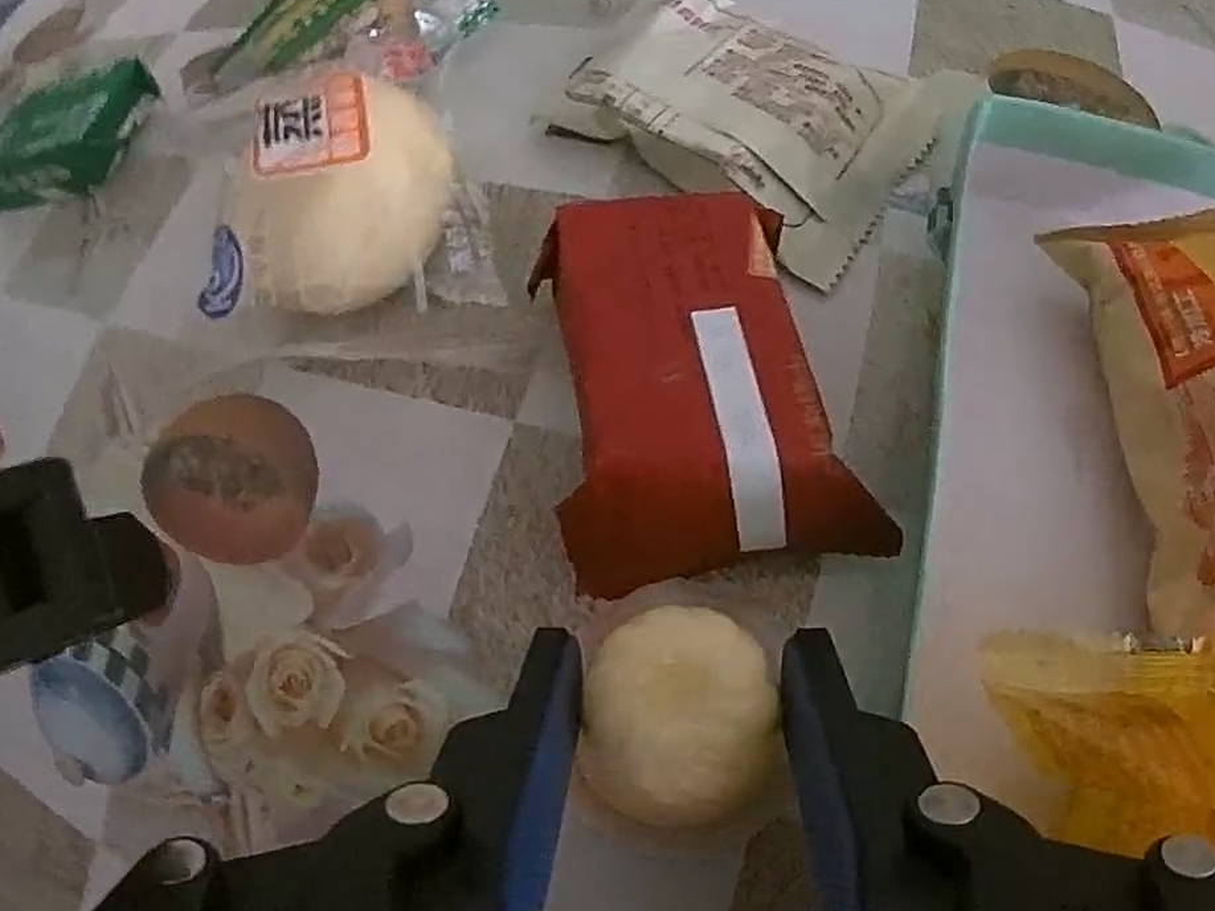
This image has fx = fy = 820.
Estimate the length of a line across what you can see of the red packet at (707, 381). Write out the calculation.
Physical span ≈ 7.1 cm
Opposite edges: (678, 195), (735, 559)
Apparent span = sqrt((735 - 678)^2 + (559 - 195)^2) = 368 px
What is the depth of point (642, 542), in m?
0.14
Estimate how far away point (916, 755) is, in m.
0.09
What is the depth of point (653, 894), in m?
0.13
